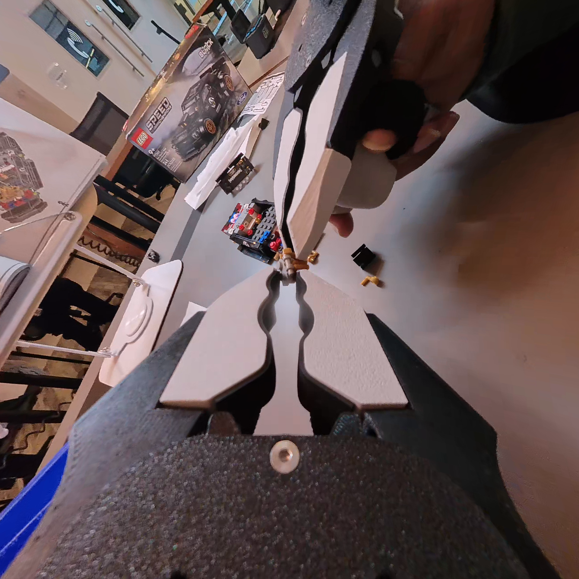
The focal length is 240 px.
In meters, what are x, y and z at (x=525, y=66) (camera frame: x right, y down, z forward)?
(0.173, -0.163, 0.177)

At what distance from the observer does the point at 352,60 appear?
0.329ft

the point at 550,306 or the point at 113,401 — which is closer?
the point at 113,401

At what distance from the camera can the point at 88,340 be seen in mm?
1998

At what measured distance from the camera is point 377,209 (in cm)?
22.9

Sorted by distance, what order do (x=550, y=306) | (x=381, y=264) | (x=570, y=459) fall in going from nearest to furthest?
(x=570, y=459), (x=550, y=306), (x=381, y=264)

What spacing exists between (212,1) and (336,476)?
360.2 centimetres

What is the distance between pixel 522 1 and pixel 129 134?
1.983 feet

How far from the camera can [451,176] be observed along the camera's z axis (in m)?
0.198

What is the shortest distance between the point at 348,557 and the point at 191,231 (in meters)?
0.496

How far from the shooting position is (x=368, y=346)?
0.263 ft

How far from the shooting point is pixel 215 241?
1.295 feet

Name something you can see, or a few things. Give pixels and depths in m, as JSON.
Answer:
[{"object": "flat grey table", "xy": [469, 282], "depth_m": 0.161}, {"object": "small black brick", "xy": [363, 257], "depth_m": 0.203}, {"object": "dark car box", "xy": [191, 106], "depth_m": 0.519}]

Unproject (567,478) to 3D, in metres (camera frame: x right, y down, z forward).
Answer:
(0.124, 0.084, 0.108)

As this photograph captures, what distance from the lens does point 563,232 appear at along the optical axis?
143mm

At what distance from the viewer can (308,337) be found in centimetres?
8.3

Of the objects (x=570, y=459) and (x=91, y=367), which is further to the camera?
(x=91, y=367)

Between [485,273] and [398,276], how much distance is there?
54mm
